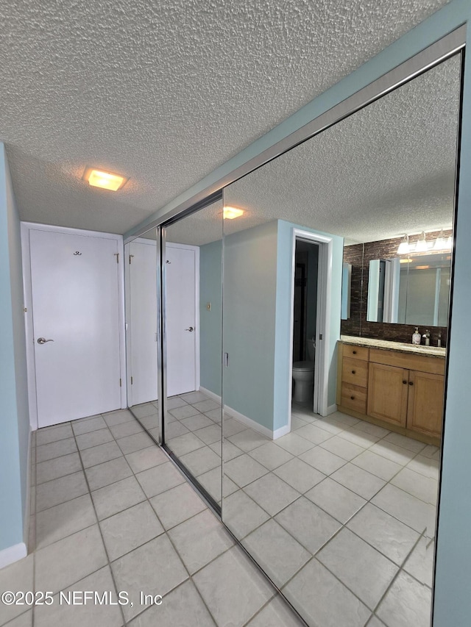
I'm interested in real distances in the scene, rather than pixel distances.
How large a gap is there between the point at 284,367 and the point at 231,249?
118 cm

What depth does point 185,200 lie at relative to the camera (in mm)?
2027

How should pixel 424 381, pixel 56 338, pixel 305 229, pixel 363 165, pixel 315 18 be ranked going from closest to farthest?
pixel 315 18
pixel 424 381
pixel 363 165
pixel 305 229
pixel 56 338

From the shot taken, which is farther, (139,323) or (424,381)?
(139,323)

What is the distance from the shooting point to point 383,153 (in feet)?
3.99

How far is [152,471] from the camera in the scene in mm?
2232

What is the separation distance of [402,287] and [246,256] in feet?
4.42

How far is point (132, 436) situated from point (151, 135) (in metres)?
2.77

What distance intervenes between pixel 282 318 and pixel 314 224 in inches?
33.0

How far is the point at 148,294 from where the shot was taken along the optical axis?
141 inches

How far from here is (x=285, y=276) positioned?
233 centimetres

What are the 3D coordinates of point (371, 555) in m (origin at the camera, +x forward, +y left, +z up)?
(1.22, -0.64, -1.13)

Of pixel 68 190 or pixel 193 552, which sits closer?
pixel 193 552

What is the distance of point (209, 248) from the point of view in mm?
3658

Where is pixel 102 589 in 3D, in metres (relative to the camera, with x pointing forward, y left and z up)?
(1.32, 0.67, -1.40)

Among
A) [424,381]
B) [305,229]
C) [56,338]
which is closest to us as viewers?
[424,381]

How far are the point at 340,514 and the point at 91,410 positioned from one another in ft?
9.84

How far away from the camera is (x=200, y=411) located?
3375mm

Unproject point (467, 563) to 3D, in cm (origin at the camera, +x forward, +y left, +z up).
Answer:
(70, -62, -67)

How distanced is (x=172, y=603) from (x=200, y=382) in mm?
2835

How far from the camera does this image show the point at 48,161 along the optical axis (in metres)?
1.54

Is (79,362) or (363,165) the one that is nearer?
(363,165)

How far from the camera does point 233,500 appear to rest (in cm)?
183
